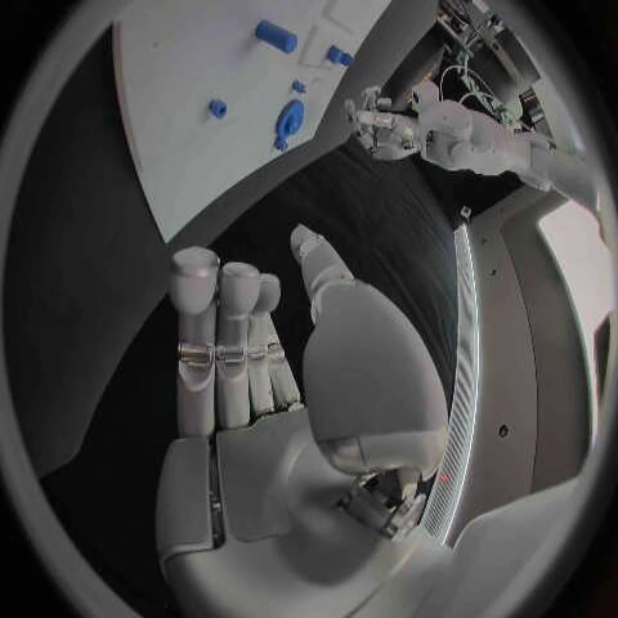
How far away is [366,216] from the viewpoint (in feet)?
2.95

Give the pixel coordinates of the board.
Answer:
(195, 77)

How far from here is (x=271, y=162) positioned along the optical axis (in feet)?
1.03

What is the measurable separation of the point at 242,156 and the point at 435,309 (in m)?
1.37

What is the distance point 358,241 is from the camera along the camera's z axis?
839mm

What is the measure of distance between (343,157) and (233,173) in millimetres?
977

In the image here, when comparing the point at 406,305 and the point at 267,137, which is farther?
the point at 406,305

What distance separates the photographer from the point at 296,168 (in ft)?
1.42

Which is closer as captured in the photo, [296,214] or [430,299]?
[296,214]

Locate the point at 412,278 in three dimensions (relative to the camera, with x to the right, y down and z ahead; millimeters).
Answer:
(699, -146, 988)

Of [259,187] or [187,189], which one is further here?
[259,187]

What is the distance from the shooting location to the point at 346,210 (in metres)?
0.85

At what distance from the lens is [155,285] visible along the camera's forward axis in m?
0.23

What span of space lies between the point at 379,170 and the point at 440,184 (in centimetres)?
112.8

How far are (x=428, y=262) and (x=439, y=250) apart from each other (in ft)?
1.11

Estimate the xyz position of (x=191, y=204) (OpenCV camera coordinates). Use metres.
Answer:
(-0.151, -0.111, 0.190)

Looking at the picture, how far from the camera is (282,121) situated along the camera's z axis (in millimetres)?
212

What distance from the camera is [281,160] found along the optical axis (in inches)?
13.32
